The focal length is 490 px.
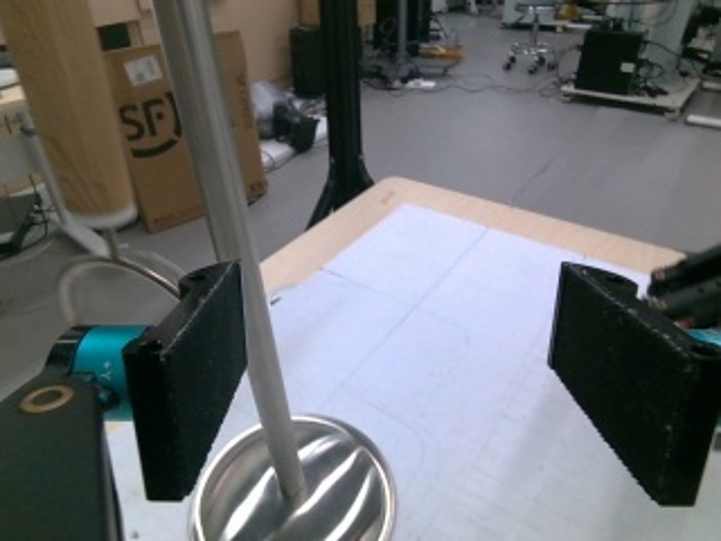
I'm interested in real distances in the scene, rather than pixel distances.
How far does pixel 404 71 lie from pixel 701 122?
1.839 metres

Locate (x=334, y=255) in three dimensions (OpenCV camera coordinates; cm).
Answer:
(-3.4, -1.9, 63.1)

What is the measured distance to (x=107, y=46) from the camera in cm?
233.8

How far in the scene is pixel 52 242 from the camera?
1.872m

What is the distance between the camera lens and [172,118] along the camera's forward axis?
1.757 m

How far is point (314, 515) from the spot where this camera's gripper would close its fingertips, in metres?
0.282

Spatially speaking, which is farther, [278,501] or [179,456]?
[278,501]

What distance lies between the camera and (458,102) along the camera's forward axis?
3131 millimetres

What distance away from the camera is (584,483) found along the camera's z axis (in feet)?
1.196

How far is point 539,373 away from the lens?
1.489 feet

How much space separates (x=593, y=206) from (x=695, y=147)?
36.04 inches

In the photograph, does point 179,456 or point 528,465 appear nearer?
point 179,456

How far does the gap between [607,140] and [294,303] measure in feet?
8.318

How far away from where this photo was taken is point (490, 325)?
0.505m

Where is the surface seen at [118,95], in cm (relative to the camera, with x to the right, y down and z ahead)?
(-81.1, -58.5, 161.5)

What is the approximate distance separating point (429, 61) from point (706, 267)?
3891 mm

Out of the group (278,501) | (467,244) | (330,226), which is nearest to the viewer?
(278,501)

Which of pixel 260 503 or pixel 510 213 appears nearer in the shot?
pixel 260 503

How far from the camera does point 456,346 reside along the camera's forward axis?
19.08 inches

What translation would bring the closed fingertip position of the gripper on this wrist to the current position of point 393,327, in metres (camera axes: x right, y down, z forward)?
(0.026, 0.052, 0.393)

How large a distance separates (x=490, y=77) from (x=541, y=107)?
678 millimetres

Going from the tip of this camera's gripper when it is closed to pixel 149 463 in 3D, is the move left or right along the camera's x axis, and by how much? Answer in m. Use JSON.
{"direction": "left", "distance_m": 0.040}

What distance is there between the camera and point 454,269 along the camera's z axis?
1.923 ft

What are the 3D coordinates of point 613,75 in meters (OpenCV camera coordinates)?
(1.474, -1.134, 2.852)

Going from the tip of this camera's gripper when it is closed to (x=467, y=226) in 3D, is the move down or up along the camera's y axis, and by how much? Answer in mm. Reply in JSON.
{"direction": "up", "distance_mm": 67}

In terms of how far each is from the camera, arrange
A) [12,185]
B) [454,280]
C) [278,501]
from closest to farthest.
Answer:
[278,501]
[454,280]
[12,185]

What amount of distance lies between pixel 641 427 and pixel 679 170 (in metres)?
2.651
